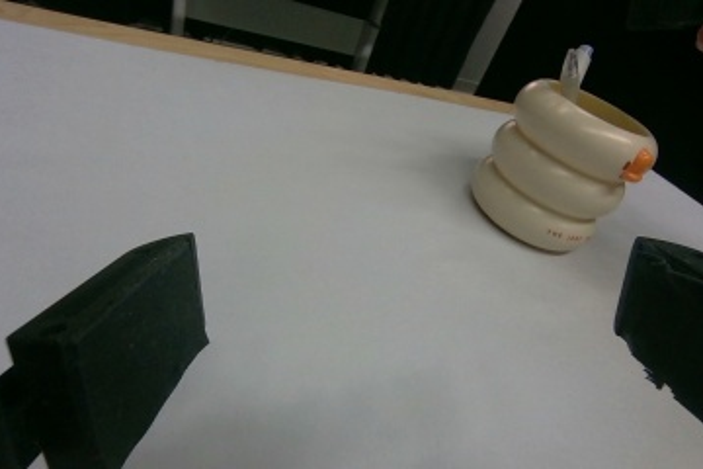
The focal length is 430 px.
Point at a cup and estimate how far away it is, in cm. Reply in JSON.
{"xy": [575, 149], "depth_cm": 26.7}
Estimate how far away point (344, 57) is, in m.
1.944
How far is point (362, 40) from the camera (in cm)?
182.4
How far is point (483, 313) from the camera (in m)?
0.239
